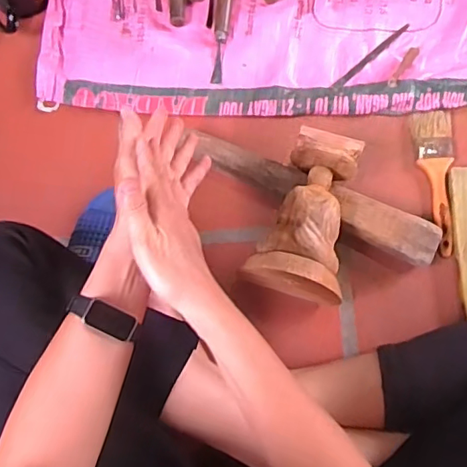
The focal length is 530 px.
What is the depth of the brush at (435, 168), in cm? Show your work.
Opposite edges: (429, 112), (444, 257)
Physical size across the line of sight ~ 18.3 cm
Size in pixels = sqrt((444 - 429)**2 + (257 - 112)**2) = 146 px
Depth = focal length * physical size / size in pixels = 530 * 18.3 / 146 = 66.4 cm
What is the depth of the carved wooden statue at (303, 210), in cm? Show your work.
Opposite edges: (331, 132), (289, 294)
Physical size across the line of sight ~ 19.2 cm
Size in pixels = sqrt((331 - 289)**2 + (294 - 132)**2) = 167 px
Depth = focal length * physical size / size in pixels = 530 * 19.2 / 167 = 60.9 cm
